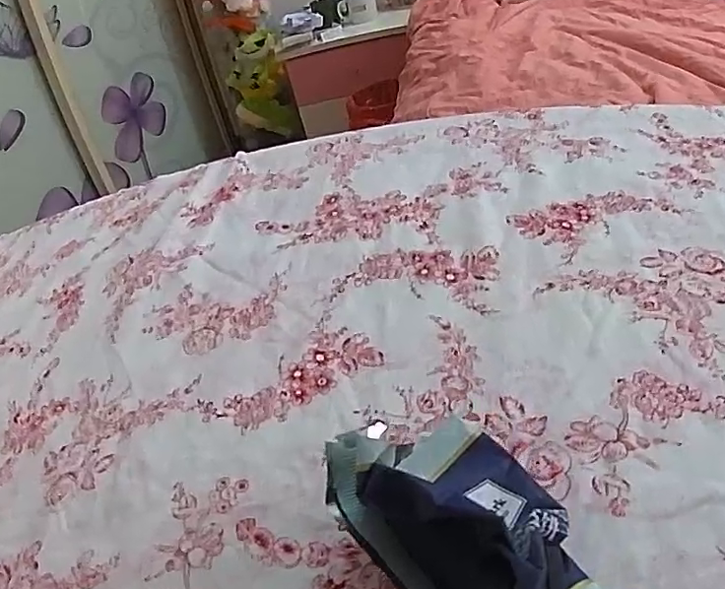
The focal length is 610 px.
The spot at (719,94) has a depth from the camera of 0.9 meters.
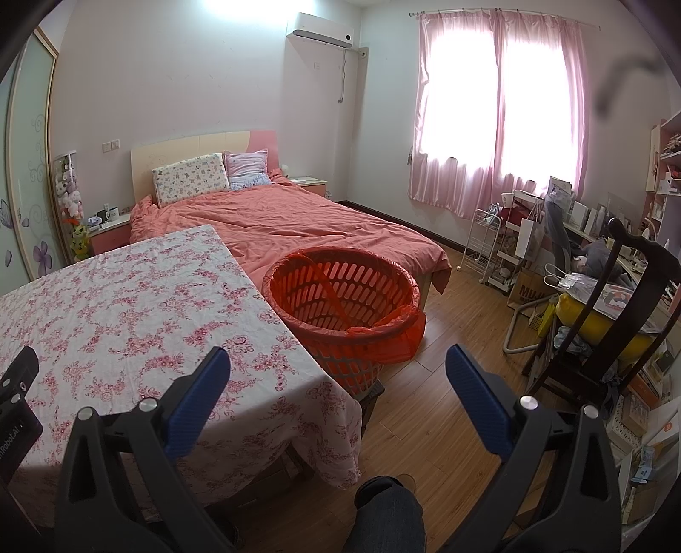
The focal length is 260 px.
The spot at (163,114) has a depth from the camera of 1.6 meters.
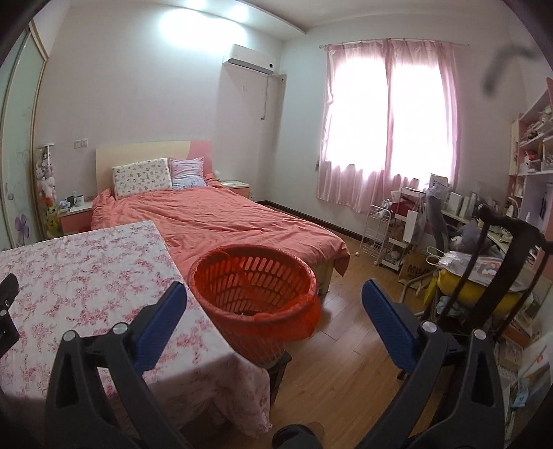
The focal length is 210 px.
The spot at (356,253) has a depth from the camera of 2.2 meters.
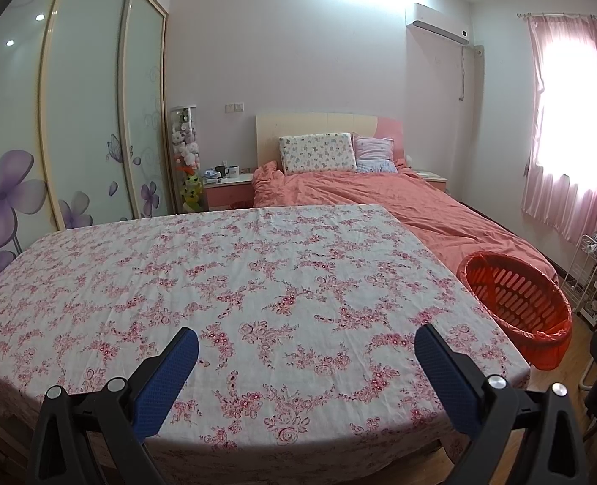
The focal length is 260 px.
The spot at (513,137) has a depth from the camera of 2.0 meters.
